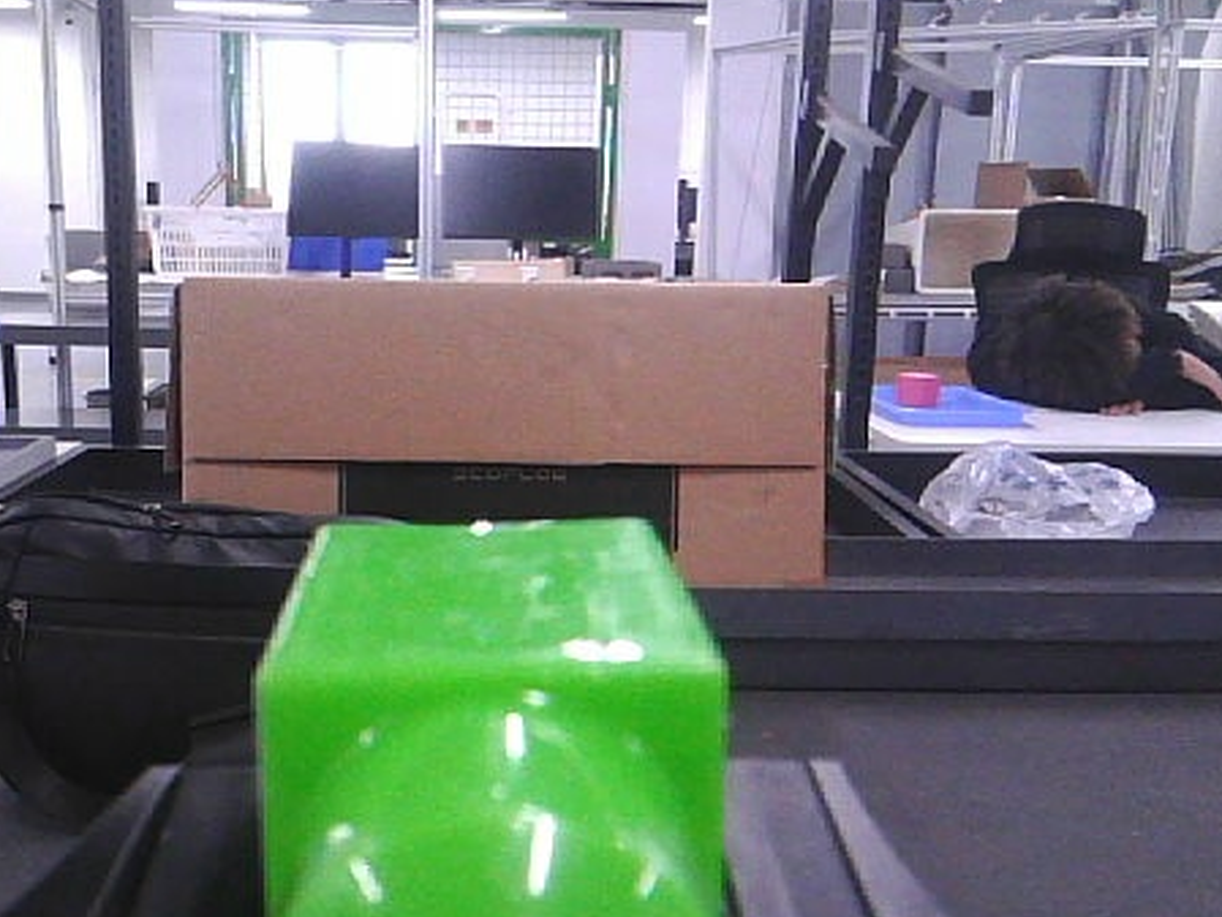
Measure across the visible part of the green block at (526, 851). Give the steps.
Actual span ≈ 2.9 cm
Edges: (265, 851), (725, 851)
Span in pixels = 725 - 265 = 460 px
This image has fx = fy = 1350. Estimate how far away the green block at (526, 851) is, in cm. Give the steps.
Distance = focal length · actual span / span in pixels = 1350 · 2.9 / 460 = 8.5 cm
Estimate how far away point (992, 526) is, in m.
1.62
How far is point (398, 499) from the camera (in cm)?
92.8
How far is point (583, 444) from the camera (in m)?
0.93
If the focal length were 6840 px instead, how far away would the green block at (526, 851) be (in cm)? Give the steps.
Distance = focal length · actual span / span in pixels = 6840 · 2.9 / 460 = 43.1 cm
